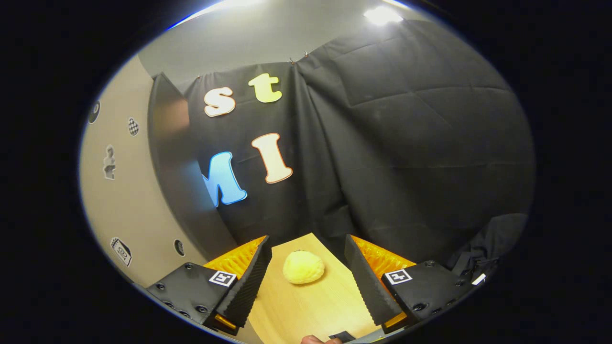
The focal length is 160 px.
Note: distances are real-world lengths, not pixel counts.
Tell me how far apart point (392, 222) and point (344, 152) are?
20.71 inches

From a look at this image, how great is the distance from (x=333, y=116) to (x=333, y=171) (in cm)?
36.6

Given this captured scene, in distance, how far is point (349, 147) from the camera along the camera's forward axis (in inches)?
31.10

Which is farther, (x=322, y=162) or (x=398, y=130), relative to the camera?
(x=322, y=162)

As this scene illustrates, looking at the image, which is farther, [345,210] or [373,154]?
[345,210]

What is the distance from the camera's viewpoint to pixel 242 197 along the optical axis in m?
0.768

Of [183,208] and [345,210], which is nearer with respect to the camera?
[183,208]

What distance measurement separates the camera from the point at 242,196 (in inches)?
30.32

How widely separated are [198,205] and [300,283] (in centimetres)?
49.1

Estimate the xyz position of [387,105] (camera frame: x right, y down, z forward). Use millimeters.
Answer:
(371, -367, 566)

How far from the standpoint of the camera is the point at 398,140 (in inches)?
23.29

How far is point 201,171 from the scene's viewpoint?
2.120 ft

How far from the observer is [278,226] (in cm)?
88.1

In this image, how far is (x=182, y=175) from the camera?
1.098 ft

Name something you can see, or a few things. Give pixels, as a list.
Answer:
- pale door panel [124,201]
- wooden table [311,305]

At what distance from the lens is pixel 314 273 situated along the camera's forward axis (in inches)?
18.00

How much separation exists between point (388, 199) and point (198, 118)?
1.146 meters

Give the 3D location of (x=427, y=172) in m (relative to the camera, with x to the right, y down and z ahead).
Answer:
(0.538, -0.016, 0.531)
